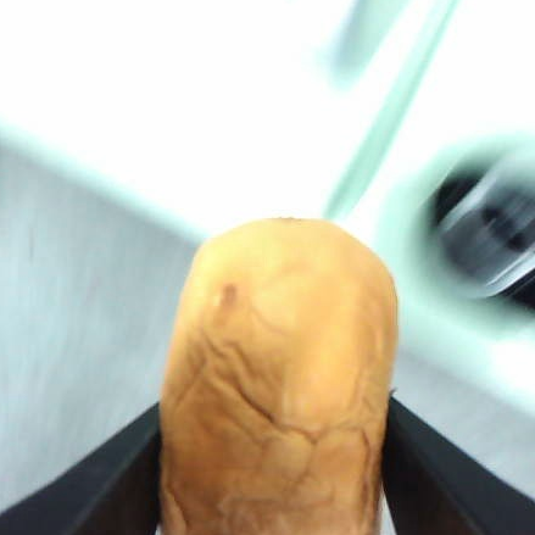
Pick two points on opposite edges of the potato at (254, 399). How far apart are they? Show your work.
True size ~ 4.3 cm
Edges: (161, 398), (386, 401)
Size in the image = sqrt((386 - 161)**2 + (401 - 398)**2) = 225 px
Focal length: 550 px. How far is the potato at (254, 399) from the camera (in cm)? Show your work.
Distance = focal length * true size / size in the image = 550 * 4.3 / 225 = 10.5 cm
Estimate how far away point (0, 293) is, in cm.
31.3
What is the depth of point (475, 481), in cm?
8.5
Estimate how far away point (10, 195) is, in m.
0.31
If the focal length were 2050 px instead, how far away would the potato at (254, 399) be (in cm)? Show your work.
Distance = focal length * true size / size in the image = 2050 * 4.3 / 225 = 39.2 cm
